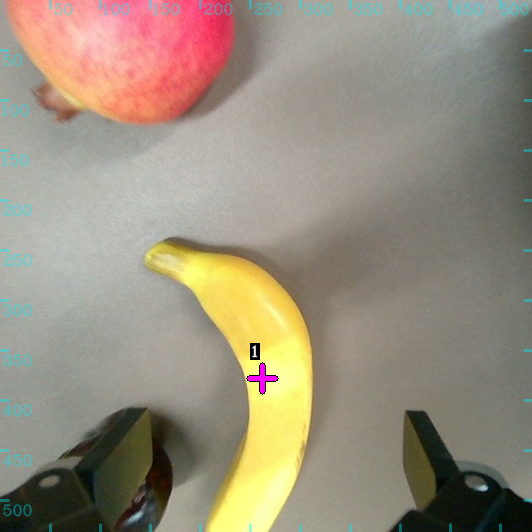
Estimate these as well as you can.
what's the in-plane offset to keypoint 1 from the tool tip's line left 1.0 centimetres, then up 0.5 centimetres
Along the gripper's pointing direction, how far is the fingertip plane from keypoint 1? about 4.9 centimetres
